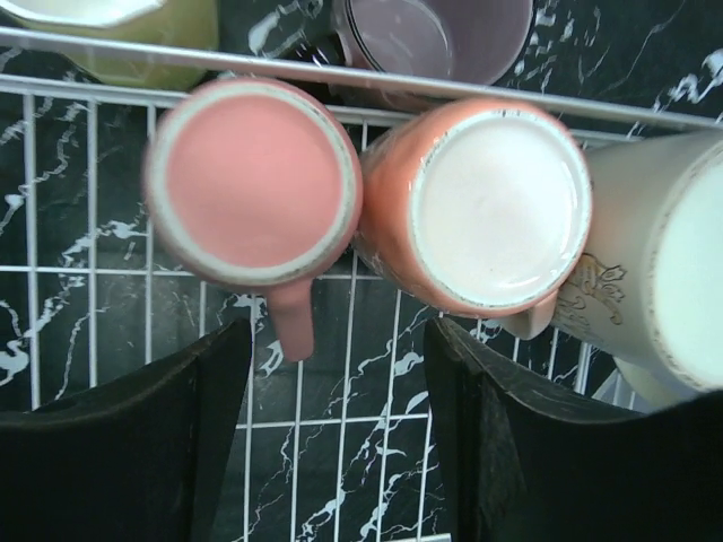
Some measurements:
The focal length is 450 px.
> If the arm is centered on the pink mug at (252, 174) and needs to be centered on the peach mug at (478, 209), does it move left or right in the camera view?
right
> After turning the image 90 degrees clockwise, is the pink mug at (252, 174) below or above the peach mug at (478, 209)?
above
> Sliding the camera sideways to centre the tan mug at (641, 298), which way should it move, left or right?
right
